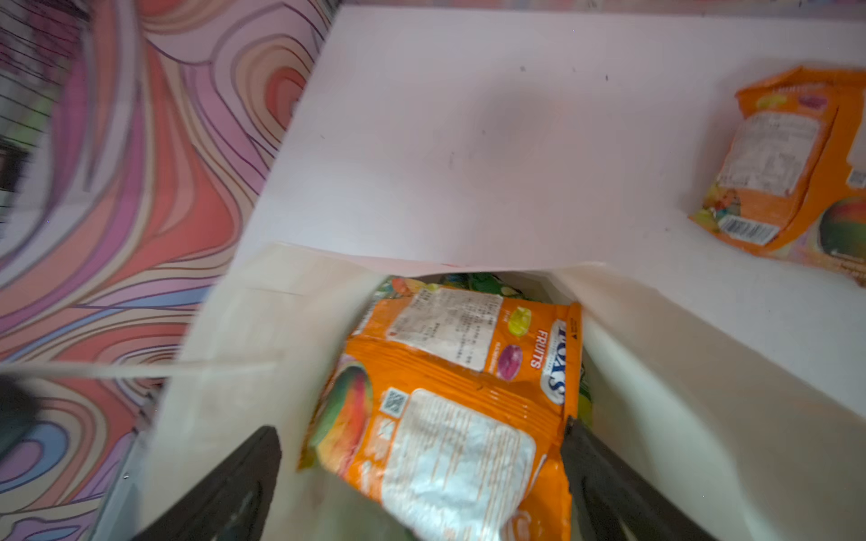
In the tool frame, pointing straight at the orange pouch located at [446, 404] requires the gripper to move down.
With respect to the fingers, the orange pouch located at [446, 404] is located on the right.
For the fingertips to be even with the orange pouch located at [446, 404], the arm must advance 5 centimetres.
